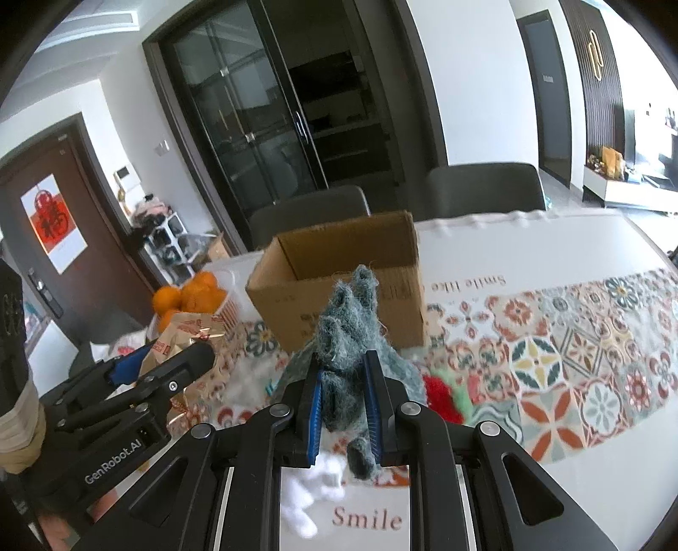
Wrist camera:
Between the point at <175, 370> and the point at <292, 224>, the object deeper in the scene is the point at <292, 224>.
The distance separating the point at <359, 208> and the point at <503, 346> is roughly 49.1 cm.
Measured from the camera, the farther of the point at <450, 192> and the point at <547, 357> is the point at <450, 192>.
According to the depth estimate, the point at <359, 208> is 66.1 cm from the camera.
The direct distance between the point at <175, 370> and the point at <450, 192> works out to 70.5 cm.
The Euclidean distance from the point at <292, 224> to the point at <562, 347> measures 70.0 cm.
